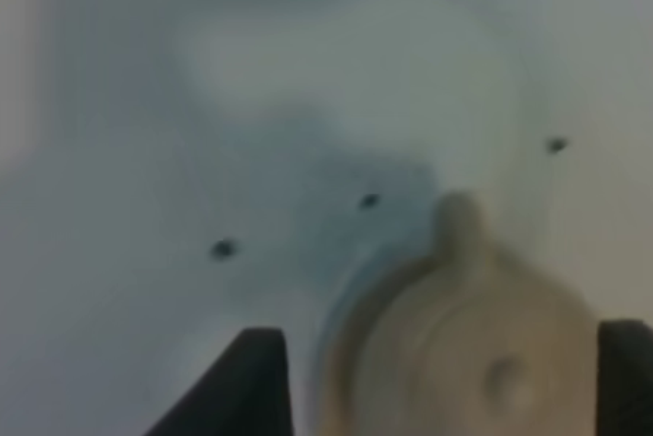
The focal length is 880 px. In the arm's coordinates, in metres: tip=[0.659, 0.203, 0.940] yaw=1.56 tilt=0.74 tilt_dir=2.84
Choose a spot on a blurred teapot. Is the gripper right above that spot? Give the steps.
Blurred teapot: at (461, 372)
Spot straight below the gripper: (277, 381)
Error right in the picture ≈ 0.045 m
Error up in the picture ≈ 0.000 m
Picture right, in the arm's axes = (cos(yaw), sin(yaw)) = (cos(1.56), sin(1.56)) = (0.011, 1.000)
Picture up, in the arm's axes = (-sin(yaw), cos(yaw)) = (-1.000, 0.011)
Move = error right × picture right + error up × picture up = 0.045 × (0.011, 1.000) + 0.000 × (-1.000, 0.011) = (0.000, 0.045) m
New position = tip + move = (0.659, 0.203) + (0.000, 0.045) = (0.659, 0.248) m
Distance to move = √(0.000² + 0.045²) = 0.045 m
Lined up (within 0.02 m)? 0.045 ≥ 0.02, so no
